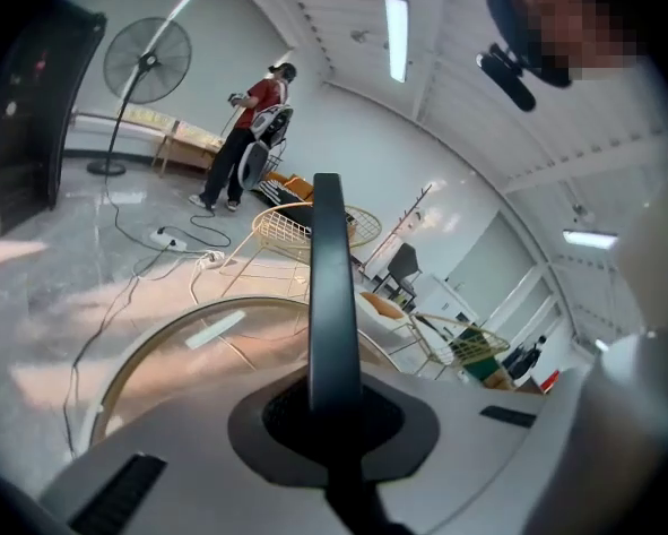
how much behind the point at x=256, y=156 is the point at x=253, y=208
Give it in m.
0.84 m
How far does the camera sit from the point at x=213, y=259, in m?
0.86 m
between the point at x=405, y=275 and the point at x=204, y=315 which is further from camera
the point at x=405, y=275
